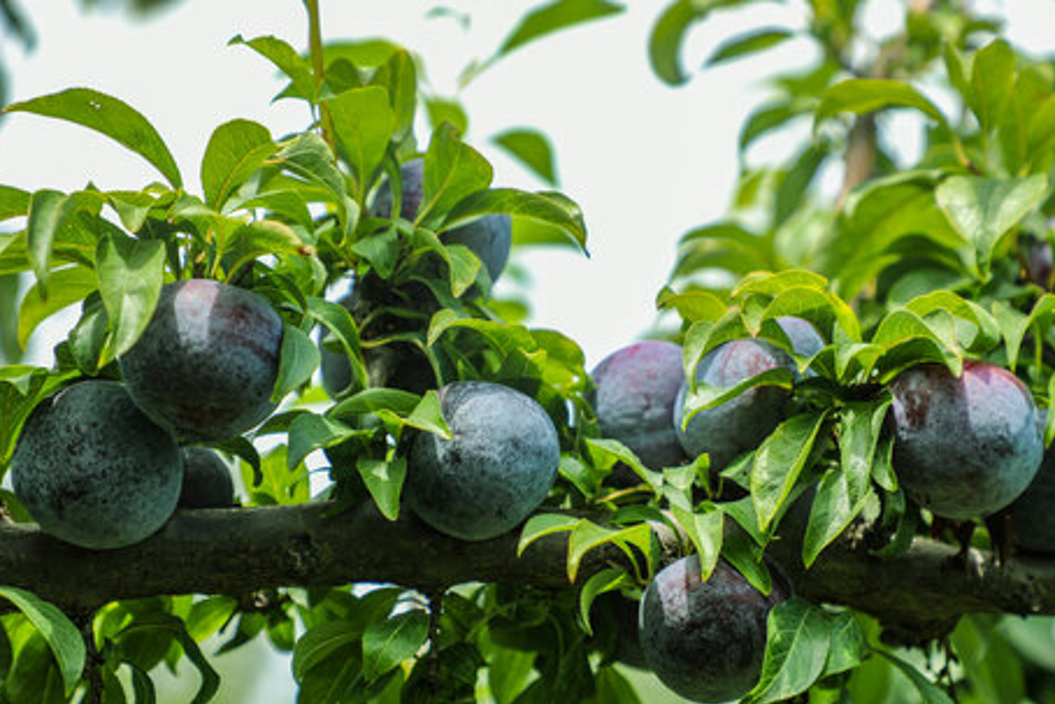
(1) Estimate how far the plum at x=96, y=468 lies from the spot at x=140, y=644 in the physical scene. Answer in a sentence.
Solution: In the real scene, the spot at x=140, y=644 and the plum at x=96, y=468 are separated by 0.120 m, point to point.
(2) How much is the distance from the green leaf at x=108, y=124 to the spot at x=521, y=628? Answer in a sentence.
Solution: Measured in 3D, the distance from the green leaf at x=108, y=124 to the spot at x=521, y=628 is 0.238 m.
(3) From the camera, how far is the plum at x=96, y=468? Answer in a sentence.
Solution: The range from the camera to the plum at x=96, y=468 is 0.638 m.
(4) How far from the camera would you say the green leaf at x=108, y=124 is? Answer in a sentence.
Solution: Seen from the camera, the green leaf at x=108, y=124 lies at a depth of 0.661 m.
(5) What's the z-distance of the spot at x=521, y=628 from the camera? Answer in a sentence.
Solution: The spot at x=521, y=628 lies at roughly 0.734 m from the camera.
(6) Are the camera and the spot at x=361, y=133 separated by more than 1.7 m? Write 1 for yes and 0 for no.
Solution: 0
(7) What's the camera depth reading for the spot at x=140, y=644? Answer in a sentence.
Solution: The range from the camera to the spot at x=140, y=644 is 0.736 m.
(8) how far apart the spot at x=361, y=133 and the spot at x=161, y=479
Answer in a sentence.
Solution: In the real scene, the spot at x=361, y=133 and the spot at x=161, y=479 are separated by 0.148 m, point to point.
